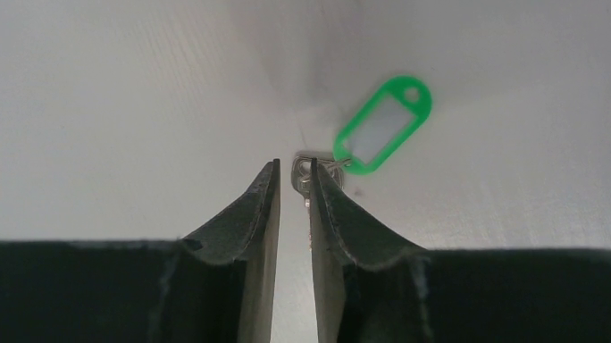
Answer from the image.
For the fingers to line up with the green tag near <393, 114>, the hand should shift 0.04m to the right.
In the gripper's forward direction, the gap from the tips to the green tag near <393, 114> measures 0.02m.
